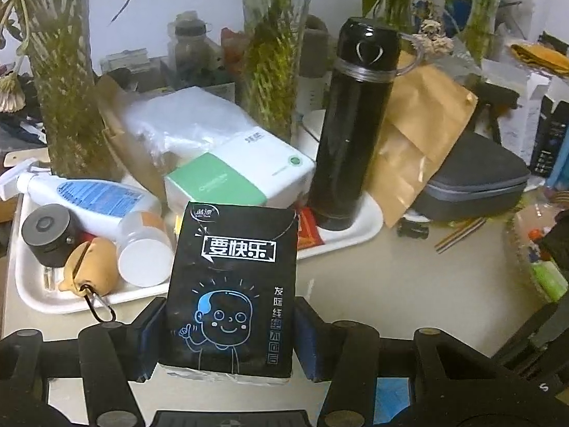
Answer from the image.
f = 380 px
1. Tell me how far it is between the black tissue pack located at [232, 287] and the table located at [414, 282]. Roughly is fine.
It's about 13 inches.
2. Distance of the table from the lens? Roughly is fine.
I'd estimate 15 inches.
3. How broad is the black tissue pack? Roughly is fine.
Just about 2 inches.
